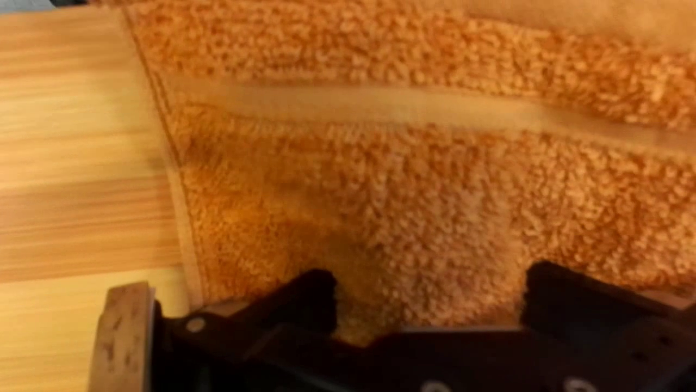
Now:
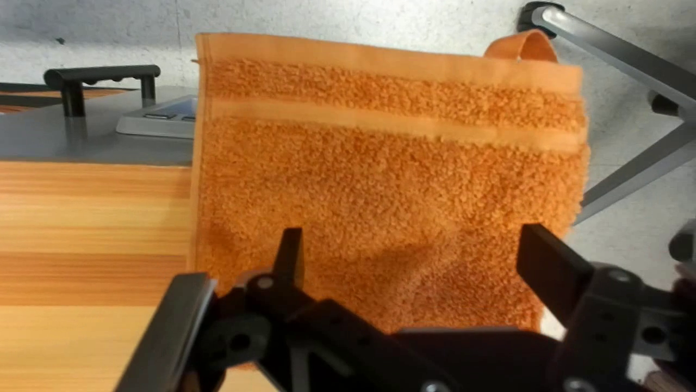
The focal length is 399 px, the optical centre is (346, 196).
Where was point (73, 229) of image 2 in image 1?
[109, 137]
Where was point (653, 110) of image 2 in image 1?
out of view
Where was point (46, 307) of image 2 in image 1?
[85, 281]
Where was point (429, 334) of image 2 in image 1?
on the gripper
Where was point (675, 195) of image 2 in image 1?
out of view
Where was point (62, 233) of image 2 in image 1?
[92, 147]
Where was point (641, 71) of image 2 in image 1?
out of view
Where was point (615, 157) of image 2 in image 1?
out of view
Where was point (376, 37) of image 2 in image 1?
out of view
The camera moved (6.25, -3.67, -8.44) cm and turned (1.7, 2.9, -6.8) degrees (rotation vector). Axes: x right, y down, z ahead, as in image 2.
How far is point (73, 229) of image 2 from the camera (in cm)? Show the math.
In image 1: (109, 137)
Lens distortion: small
Without the rotation = (109, 137) rotated by (-1.7, -2.9, 6.8) degrees = (90, 118)
Shift in y = 118 - 229 = -111 px
Pixels from centre = 118 - 196 = -78 px
Depth = (focal length · move down - pixels from centre · move ahead) / shift = (399 · (-3.67) - (-78) · (-8.44)) / (-111) = (-1464.33 - 658.32) / (-111) = -2122.65 / (-111) = 19.1 cm
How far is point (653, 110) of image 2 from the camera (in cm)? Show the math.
In image 1: out of view, so can't triangulate
Depth by eye ≈ 79.5 cm
